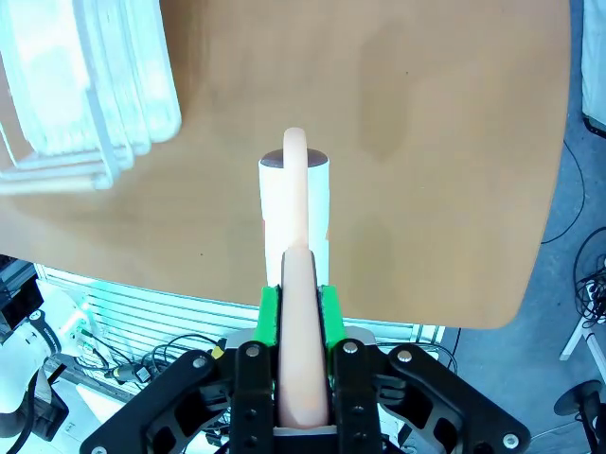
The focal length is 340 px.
Query: Tell me the distance between the camera and pixel column 362, row 171. Answer in inches. Digits only.
Result: 14.7
Query: in the picture how much farther away pixel column 466, row 296 is than pixel column 427, row 429
Answer in inches. Digits only.
Result: 12.2
Query: Identify the one closer to the camera: pixel column 379, row 300 or pixel column 73, row 301.
Result: pixel column 379, row 300
Query: i need the depth for pixel column 407, row 301
Answer in inches. Digits only.
Result: 16.9
